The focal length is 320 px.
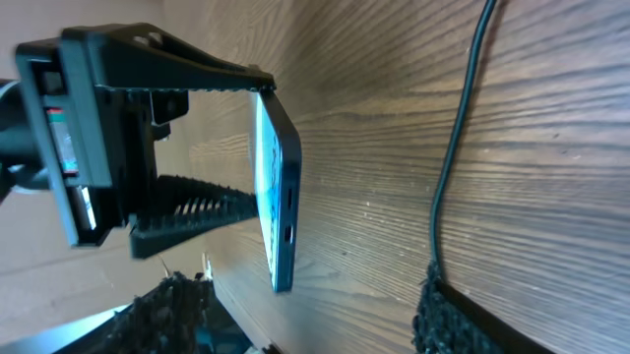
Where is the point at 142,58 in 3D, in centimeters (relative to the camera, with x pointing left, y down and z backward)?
(7.1, -4.9, -13.2)

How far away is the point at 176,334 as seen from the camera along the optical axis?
0.264 ft

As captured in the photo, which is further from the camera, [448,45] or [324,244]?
[324,244]

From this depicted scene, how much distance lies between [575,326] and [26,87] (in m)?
0.27

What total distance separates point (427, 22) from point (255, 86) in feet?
0.37

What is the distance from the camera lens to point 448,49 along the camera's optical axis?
184 millimetres

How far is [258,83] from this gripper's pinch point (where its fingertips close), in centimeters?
11.0

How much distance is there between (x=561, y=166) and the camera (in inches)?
5.80

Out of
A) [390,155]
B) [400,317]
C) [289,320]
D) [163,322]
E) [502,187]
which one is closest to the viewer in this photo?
[163,322]

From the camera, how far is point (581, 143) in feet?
0.46

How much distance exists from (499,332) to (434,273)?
0.17 m

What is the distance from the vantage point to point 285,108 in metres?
0.36

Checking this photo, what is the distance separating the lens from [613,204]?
0.440ft

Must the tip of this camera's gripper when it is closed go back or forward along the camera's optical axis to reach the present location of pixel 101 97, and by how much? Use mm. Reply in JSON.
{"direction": "forward", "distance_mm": 40}

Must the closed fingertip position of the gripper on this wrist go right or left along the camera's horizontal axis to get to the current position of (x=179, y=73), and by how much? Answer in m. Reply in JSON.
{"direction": "left", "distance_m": 0.059}

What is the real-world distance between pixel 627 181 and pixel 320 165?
0.741ft

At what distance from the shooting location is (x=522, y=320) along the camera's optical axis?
0.576 ft

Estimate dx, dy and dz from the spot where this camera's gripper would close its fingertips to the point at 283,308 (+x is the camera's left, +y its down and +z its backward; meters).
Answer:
(0.043, 0.164, -0.382)

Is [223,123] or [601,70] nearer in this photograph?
[601,70]

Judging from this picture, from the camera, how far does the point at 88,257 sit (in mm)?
746

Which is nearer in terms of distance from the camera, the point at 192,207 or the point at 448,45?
the point at 448,45

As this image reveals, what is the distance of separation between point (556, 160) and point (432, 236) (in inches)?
3.50

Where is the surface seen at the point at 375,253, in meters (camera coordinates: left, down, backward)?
(-0.054, 0.066, -0.272)

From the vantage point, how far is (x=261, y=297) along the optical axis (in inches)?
21.81

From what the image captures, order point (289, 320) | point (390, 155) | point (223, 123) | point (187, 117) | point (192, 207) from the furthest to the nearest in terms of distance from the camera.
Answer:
point (187, 117), point (223, 123), point (289, 320), point (390, 155), point (192, 207)

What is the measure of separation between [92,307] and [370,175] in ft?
2.68

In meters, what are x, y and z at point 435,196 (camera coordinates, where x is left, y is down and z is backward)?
(-0.080, 0.013, -0.208)
